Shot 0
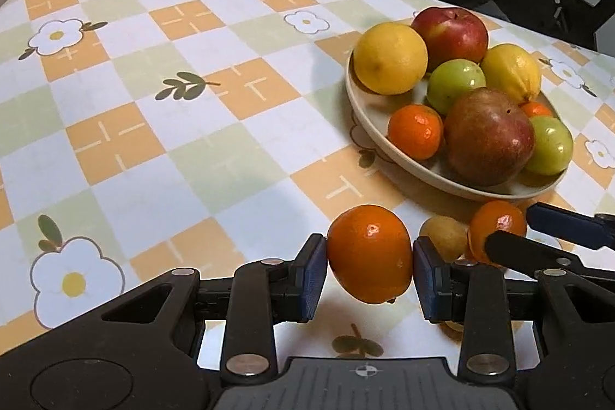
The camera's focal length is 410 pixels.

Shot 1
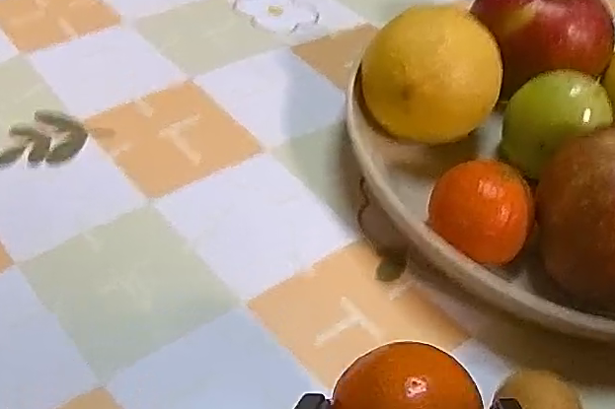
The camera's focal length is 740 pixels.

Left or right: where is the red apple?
Right.
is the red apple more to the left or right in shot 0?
Right.
